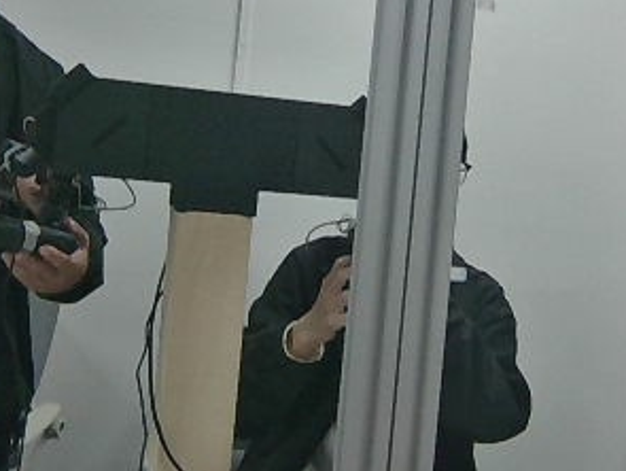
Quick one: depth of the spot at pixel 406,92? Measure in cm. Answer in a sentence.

Seen from the camera, the spot at pixel 406,92 lies at a depth of 62.9 centimetres.

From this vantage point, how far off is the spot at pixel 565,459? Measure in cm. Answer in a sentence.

Looking through the camera, the spot at pixel 565,459 is about 288.3 centimetres away.

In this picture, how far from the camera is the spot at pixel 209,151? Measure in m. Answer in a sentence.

The spot at pixel 209,151 appears at a camera distance of 1.210 metres.

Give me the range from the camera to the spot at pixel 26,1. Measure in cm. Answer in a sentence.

The spot at pixel 26,1 lies at roughly 242.4 centimetres from the camera.

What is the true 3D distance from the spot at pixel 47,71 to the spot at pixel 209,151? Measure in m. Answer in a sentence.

The actual distance between the spot at pixel 47,71 and the spot at pixel 209,151 is close to 0.602 metres.

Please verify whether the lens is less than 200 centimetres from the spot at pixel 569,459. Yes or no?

no

